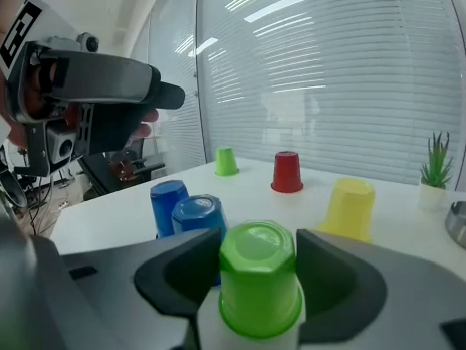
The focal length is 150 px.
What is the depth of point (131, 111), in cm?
11.6
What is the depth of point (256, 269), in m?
0.068
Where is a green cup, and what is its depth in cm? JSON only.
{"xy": [258, 297], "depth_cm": 6.7}
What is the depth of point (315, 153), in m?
0.487
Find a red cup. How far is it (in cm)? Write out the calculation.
Pixel: (286, 170)
Edges: (274, 172), (300, 172)
Apparent size = 300 − 274 = 26 px
Physical size ≈ 5.5 cm
Distance = focal length × physical size / apparent size = 150 × 5.5 / 26 = 31.7 cm
